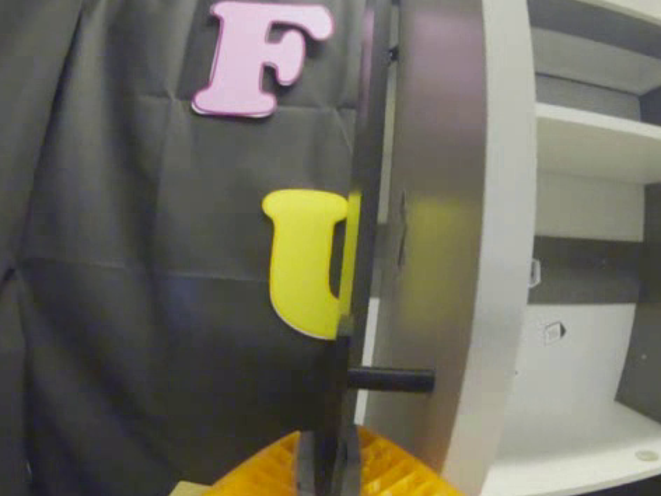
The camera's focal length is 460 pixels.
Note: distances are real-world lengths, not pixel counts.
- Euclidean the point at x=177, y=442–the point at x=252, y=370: 19.5 centimetres
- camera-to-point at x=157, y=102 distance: 58.1 centimetres
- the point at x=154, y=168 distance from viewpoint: 58.7 centimetres
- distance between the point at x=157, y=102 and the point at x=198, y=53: 10.5 centimetres
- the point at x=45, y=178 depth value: 56.9 centimetres
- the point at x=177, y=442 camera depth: 61.8 centimetres
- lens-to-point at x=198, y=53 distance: 58.6 centimetres
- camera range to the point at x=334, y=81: 60.6 centimetres
